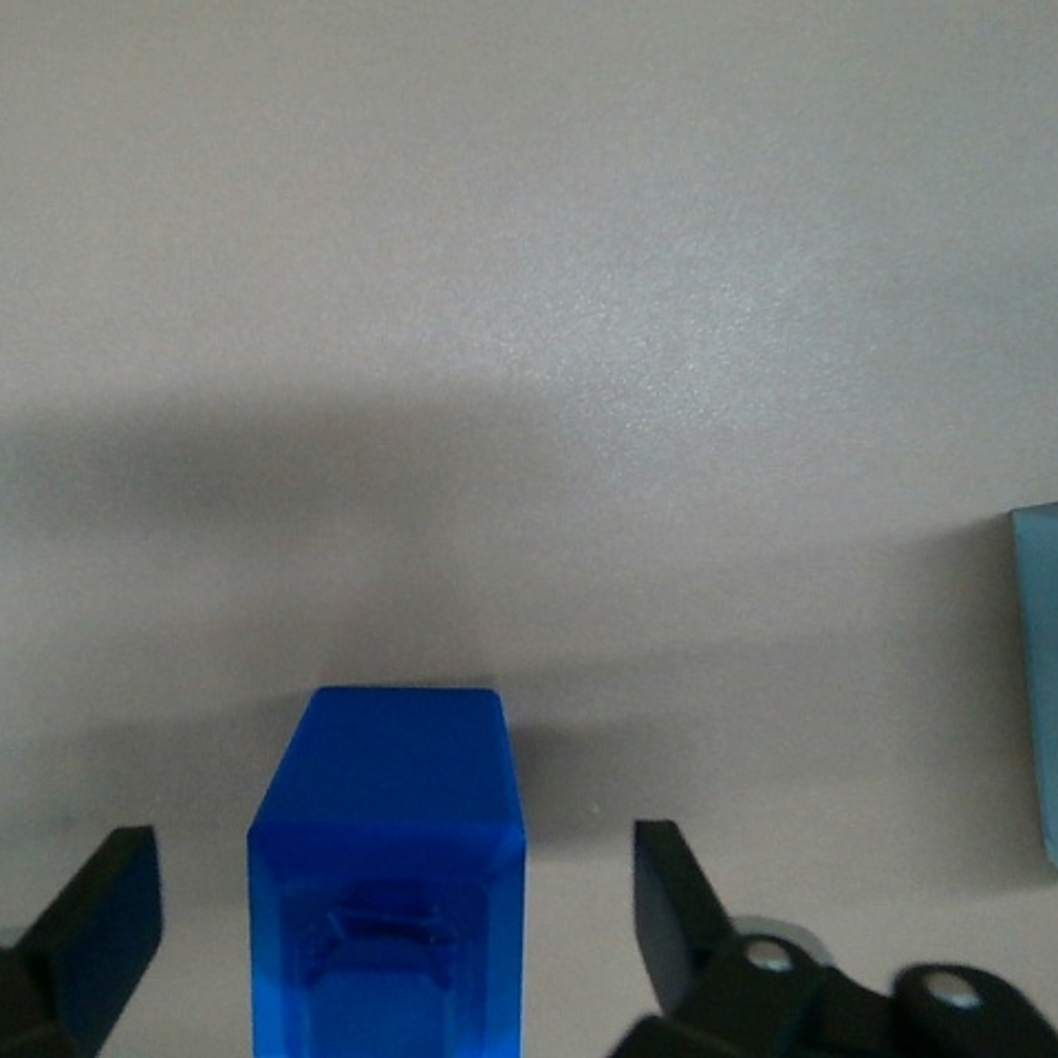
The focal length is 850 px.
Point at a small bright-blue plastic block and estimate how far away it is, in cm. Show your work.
Pixel: (386, 843)
Endpoints: (250, 872), (523, 872)
Size in pixels = 523 − 250 = 273 px
True size ≈ 4.3 cm
Distance = focal length × true size ÷ size in pixels = 850 × 4.3 ÷ 273 = 13.4 cm
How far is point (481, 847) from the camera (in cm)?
13.2
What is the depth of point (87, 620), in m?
0.20
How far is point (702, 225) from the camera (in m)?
0.19
